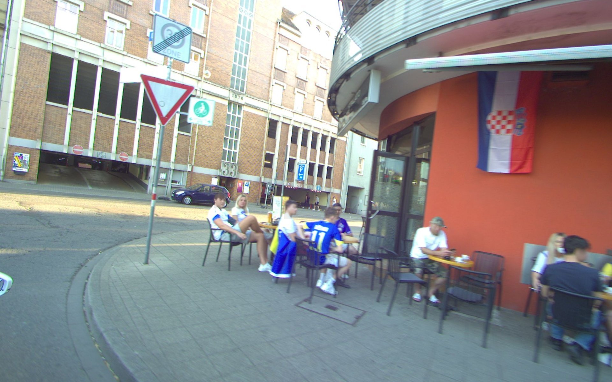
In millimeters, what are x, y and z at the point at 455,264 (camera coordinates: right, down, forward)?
(2005, 846, 4244)

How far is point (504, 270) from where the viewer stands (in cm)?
472

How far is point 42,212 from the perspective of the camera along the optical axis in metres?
9.10

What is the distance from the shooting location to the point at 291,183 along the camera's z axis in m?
31.5

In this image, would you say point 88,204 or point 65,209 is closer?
point 65,209

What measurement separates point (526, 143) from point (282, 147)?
26957 millimetres

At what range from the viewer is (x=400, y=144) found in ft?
26.5

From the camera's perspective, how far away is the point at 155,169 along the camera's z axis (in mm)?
23753

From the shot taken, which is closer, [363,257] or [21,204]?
[363,257]

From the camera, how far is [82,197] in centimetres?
1618

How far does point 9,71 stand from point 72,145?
4.80 m

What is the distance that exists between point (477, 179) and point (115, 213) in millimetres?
11198

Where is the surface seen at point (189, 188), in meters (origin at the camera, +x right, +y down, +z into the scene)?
(-8.39, -0.78, 22.46)

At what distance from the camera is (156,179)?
943 inches

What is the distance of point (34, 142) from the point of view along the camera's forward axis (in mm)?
19136

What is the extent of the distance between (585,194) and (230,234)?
5410 millimetres

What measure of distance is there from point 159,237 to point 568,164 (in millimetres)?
8252

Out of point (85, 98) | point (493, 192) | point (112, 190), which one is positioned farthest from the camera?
point (85, 98)

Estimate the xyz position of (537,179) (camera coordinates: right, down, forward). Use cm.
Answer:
(353, -30, 483)

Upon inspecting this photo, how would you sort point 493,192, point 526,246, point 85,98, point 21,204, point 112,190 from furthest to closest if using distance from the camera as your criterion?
1. point 85,98
2. point 112,190
3. point 21,204
4. point 493,192
5. point 526,246

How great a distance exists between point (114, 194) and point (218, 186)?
25.7 feet

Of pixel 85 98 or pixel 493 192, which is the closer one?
pixel 493 192

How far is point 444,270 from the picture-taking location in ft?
15.6
